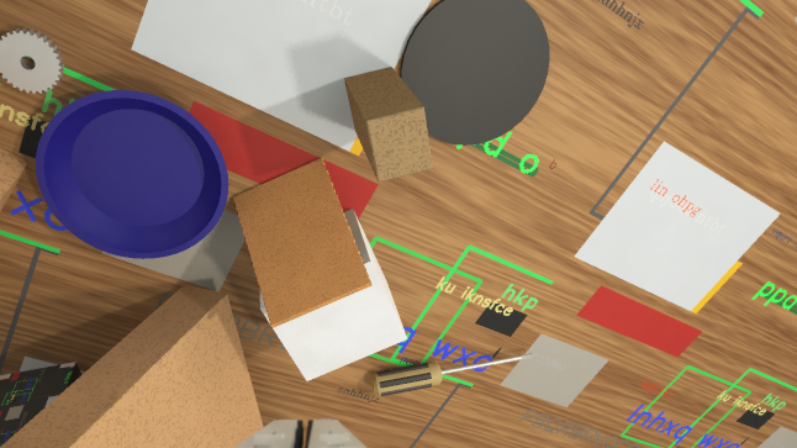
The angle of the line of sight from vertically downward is 31°.
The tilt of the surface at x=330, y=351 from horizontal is 0°.
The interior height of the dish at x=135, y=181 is 1.6 cm.
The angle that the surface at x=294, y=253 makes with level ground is 60°.
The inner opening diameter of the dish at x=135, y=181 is 10.2 cm.
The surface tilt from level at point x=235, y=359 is 56°.
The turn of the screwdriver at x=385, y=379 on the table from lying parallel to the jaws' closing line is 5°.
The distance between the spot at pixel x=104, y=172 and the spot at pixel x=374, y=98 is 17.8 cm.
